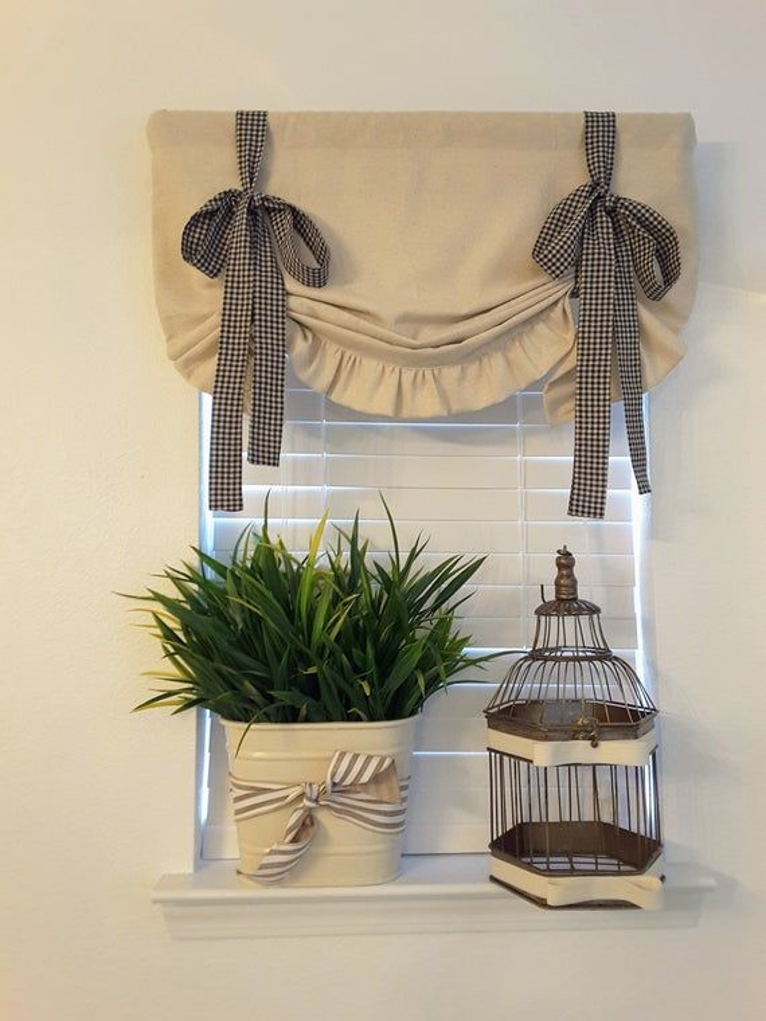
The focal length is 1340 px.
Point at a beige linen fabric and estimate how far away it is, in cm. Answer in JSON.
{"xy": [419, 247], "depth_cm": 174.6}
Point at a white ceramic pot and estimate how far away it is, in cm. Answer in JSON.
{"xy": [312, 765], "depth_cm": 164.9}
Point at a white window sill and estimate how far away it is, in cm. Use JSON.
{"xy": [398, 903], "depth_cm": 170.3}
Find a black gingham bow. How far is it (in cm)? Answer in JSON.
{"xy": [605, 306], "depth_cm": 171.3}
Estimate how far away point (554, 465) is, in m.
1.853
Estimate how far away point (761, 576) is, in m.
1.790
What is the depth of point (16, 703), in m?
1.737
